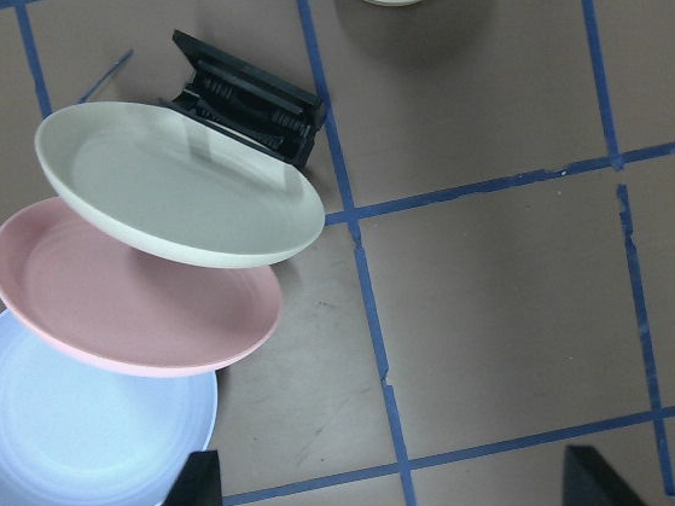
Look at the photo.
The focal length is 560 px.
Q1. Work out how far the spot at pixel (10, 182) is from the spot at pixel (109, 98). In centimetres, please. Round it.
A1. 12cm

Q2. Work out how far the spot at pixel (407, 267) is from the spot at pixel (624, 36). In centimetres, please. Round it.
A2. 28cm

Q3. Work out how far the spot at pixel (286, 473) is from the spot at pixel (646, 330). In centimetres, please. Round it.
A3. 36cm

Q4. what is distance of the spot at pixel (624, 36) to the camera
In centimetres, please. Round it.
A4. 49cm

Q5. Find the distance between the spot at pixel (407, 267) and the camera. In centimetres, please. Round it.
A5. 50cm

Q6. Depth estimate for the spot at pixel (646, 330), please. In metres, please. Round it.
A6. 0.51m

